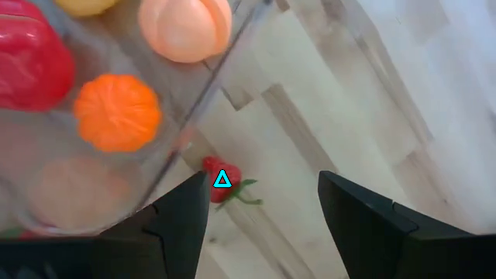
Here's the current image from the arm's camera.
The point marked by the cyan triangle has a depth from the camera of 182 millimeters.
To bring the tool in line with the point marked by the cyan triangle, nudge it left.
